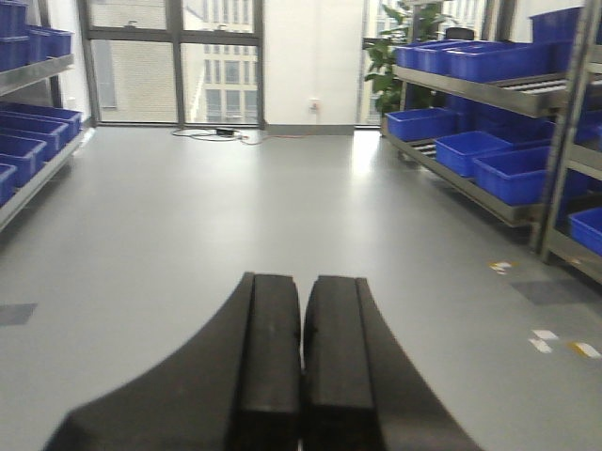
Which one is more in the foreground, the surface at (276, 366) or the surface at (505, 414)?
The surface at (276, 366).
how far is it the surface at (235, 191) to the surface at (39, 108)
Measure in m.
1.50 m.
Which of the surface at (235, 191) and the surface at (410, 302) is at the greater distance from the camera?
The surface at (235, 191).
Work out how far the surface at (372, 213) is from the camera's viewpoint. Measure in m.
2.73 m.
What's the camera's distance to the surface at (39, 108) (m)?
3.21 m.
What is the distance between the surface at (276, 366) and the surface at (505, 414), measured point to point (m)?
1.45 m.
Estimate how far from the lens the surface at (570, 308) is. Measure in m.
1.89 m.
